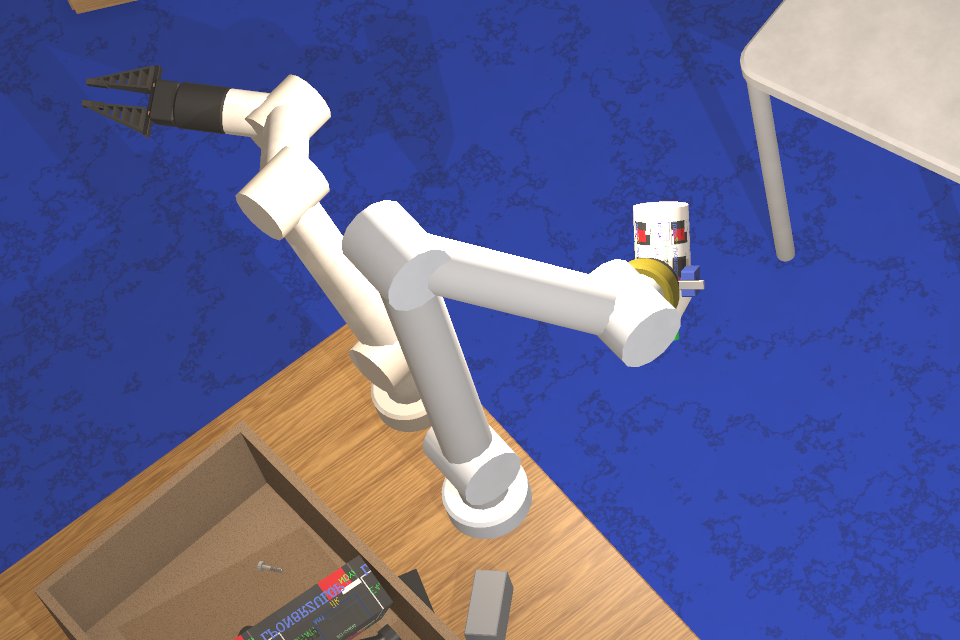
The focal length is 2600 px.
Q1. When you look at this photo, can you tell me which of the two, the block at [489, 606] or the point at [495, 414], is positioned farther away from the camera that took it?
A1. the point at [495, 414]

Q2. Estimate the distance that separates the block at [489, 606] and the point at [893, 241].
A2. roughly 4.2 feet

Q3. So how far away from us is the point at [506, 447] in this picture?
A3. roughly 9.4 feet

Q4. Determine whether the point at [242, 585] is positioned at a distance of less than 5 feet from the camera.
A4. no

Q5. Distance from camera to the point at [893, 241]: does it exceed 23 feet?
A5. no

